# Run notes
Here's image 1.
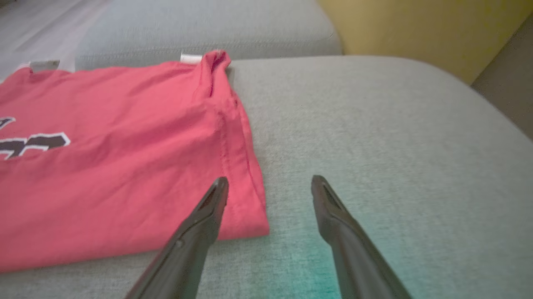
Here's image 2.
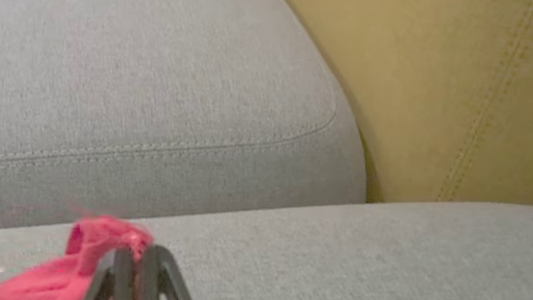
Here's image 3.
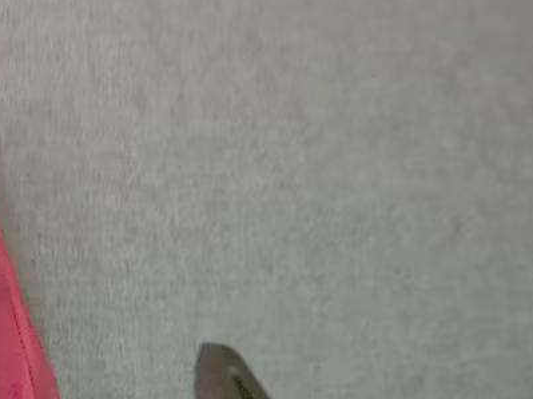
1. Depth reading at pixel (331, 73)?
Around 0.221 metres
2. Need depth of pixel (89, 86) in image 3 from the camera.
Around 0.202 metres
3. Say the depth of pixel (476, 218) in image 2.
Around 0.316 metres
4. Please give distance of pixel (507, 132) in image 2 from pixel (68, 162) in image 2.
Around 0.298 metres
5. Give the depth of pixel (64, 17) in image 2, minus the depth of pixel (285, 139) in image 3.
0.253 metres
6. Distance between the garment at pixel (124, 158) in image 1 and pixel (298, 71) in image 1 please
Around 0.204 metres
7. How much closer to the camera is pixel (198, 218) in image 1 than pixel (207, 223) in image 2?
0.204 metres
